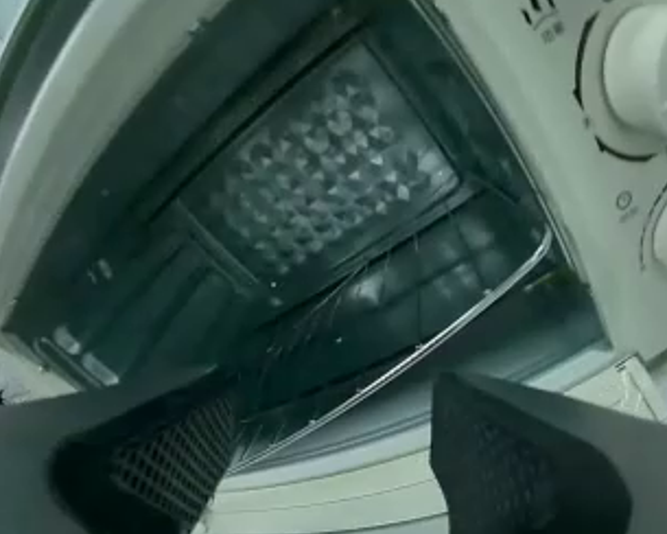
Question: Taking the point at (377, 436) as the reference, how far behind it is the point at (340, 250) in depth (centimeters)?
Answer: Depth difference is 19.0 centimeters.

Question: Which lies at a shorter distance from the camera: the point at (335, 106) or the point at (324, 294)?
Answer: It looks like the point at (335, 106) is nearer.

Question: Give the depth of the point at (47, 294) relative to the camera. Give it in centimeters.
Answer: The point at (47, 294) sits about 20.8 centimeters away.

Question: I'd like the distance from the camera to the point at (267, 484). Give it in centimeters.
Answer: Its depth is about 22.7 centimeters.

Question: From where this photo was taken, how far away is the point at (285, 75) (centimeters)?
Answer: It's 25.4 centimeters away.

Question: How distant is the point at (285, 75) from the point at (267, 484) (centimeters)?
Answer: Close to 32.8 centimeters.

